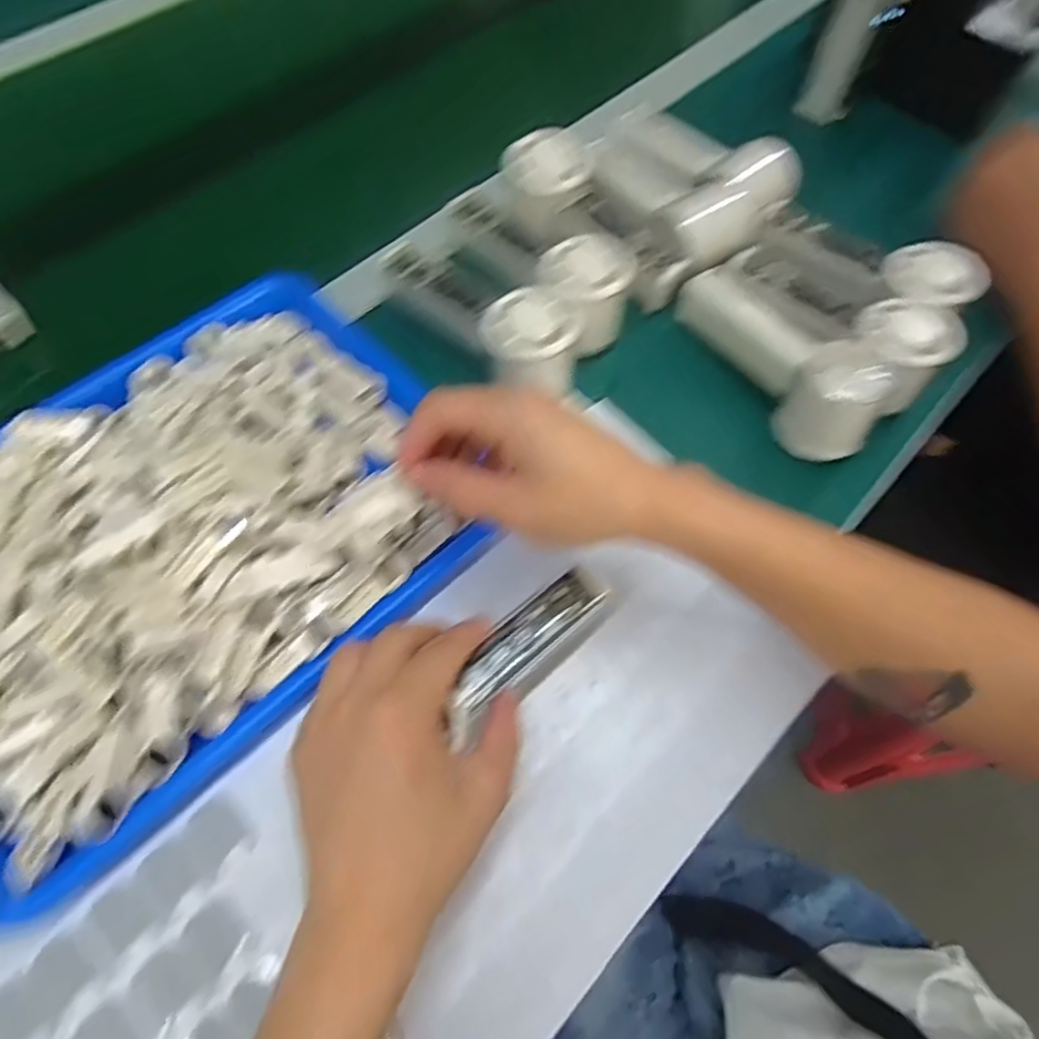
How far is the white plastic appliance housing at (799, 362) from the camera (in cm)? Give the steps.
Opposite edges: (679, 292), (871, 432)
Actual span ≈ 15.9 cm
Span in pixels = sqrt((871 - 679)^2 + (432 - 292)^2) = 238 px
Focal length ≈ 660 px
Distance = focal length * actual span / span in pixels = 660 * 15.9 / 238 = 44.1 cm
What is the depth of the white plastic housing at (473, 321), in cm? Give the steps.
Opposite edges: (378, 266), (580, 333)
Actual span ≈ 14.4 cm
Span in pixels = sqrt((580 - 378)^2 + (333 - 266)^2) = 213 px
Distance = focal length * actual span / span in pixels = 660 * 14.4 / 213 = 44.6 cm
